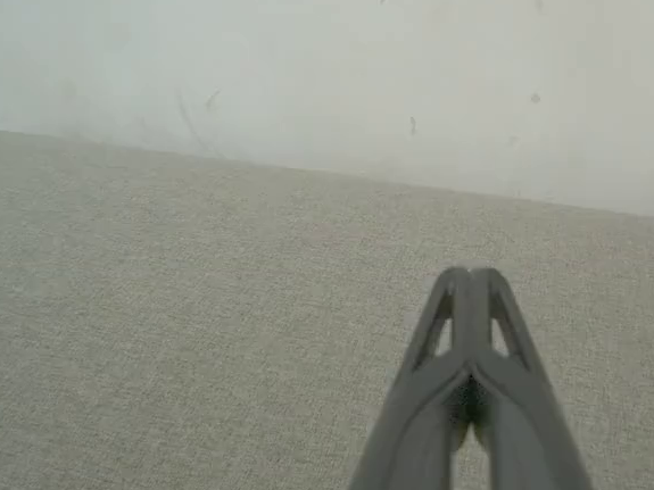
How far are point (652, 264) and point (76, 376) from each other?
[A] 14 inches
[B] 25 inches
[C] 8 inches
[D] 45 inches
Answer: A
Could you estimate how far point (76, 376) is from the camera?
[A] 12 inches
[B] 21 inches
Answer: A
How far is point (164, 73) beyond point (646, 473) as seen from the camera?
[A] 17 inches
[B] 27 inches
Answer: A
